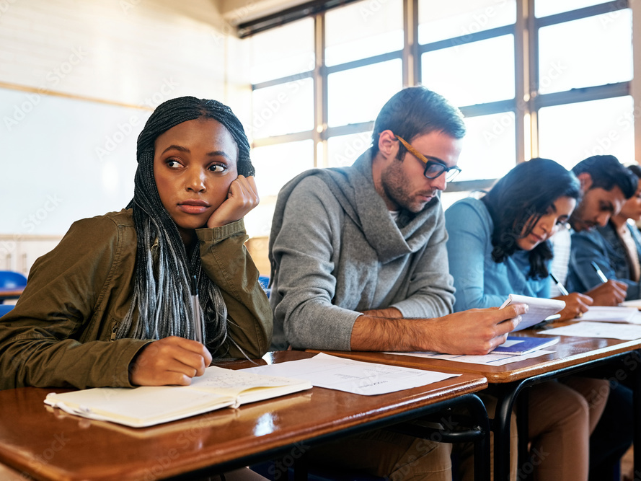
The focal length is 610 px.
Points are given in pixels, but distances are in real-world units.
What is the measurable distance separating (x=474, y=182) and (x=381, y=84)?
1.69m

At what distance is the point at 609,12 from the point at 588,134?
40.6 inches

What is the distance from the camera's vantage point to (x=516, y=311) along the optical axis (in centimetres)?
132

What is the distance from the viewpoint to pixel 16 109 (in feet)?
19.6

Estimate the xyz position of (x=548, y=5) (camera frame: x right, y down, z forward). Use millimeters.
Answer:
(2112, -2179, 5663)

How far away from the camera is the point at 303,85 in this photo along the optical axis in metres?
7.71

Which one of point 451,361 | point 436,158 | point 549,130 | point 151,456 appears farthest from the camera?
point 549,130

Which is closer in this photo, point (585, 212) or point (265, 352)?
point (265, 352)

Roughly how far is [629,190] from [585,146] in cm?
263

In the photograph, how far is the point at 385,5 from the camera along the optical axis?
686 centimetres

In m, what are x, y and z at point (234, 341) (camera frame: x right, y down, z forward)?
(-0.18, 0.22, 1.32)

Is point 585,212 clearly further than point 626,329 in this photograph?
Yes

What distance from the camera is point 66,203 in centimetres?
629

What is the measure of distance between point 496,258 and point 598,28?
407 centimetres

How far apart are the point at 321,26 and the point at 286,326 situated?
6.57 meters

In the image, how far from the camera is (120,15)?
694cm

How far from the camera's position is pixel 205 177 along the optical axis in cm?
127

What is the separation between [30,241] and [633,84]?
221 inches

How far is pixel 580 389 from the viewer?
75.2 inches

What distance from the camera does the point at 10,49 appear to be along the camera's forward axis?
6043 mm

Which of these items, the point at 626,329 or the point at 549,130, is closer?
the point at 626,329

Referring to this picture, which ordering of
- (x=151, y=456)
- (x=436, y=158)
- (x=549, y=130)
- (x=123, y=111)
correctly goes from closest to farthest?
1. (x=151, y=456)
2. (x=436, y=158)
3. (x=549, y=130)
4. (x=123, y=111)

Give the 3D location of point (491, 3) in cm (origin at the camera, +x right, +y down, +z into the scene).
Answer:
(167, -232, 599)
